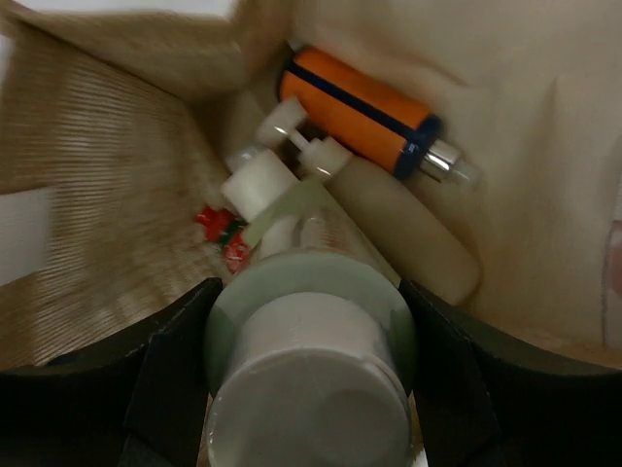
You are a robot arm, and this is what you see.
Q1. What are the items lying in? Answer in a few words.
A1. A beige fabric container

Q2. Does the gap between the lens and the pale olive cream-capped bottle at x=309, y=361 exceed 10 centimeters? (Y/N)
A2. N

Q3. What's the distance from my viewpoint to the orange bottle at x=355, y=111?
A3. 28.6 centimeters

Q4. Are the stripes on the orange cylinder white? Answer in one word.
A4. Navy

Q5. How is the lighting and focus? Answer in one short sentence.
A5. The image is dim and somewhat blurry.

